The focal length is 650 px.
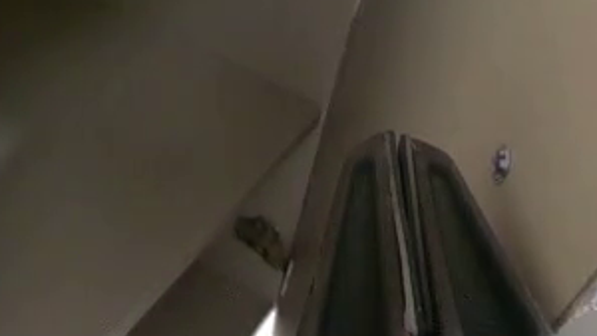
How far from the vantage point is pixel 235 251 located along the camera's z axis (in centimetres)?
62.7

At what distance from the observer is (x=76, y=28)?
1.675ft

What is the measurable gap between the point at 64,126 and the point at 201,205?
0.109 meters

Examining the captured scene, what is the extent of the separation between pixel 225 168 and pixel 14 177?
0.125 m

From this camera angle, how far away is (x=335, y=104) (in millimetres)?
464

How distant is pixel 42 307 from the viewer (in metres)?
0.334

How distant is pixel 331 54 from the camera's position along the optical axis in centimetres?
46.8

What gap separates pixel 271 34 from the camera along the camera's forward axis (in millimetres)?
485

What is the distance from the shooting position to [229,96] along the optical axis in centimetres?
48.9

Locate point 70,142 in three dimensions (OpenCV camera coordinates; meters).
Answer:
(-0.144, -0.016, 0.423)

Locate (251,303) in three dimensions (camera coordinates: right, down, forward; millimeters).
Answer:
(-46, 136, 647)

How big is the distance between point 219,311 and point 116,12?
292 mm

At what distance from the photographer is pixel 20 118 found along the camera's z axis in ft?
1.415

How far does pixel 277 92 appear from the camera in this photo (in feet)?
1.653

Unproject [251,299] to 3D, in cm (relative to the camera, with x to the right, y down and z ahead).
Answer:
(-4.6, 13.3, 65.4)

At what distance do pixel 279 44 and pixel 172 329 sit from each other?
0.294 m
